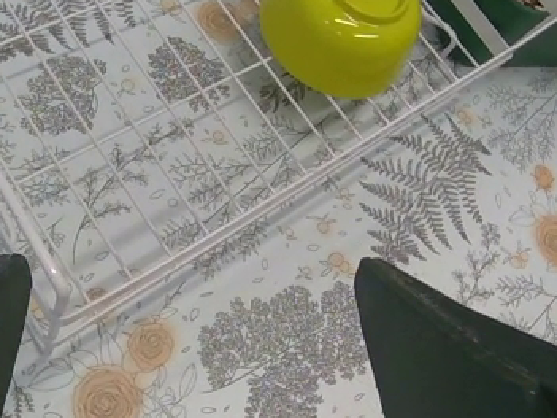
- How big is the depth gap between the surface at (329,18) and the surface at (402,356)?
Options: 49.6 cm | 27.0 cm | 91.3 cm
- 27.0 cm
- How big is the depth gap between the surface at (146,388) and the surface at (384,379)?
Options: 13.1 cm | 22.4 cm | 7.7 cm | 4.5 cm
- 22.4 cm
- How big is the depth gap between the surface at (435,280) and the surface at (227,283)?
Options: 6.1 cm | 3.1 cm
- 6.1 cm
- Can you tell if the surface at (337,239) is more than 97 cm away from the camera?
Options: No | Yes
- No
